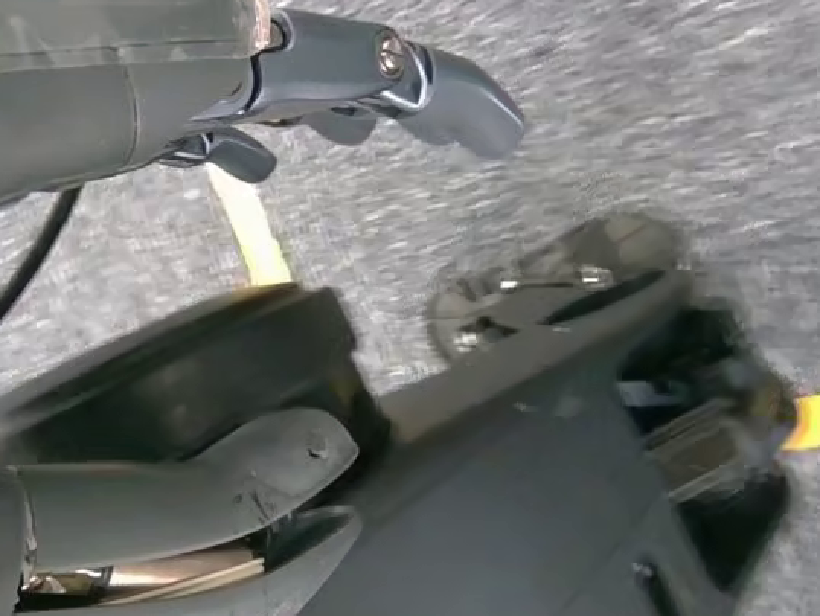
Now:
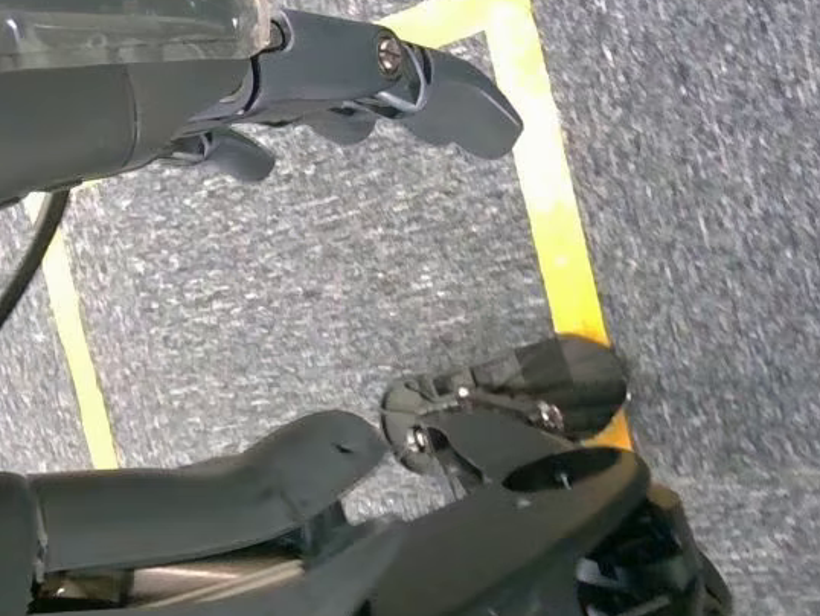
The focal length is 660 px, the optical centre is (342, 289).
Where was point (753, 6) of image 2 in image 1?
out of view
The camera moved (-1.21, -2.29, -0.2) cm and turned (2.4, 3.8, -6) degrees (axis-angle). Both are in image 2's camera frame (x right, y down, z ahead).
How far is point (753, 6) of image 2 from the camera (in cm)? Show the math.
Same point in image 1: out of view, so can't triangulate
Depth ≈ 16.2 cm
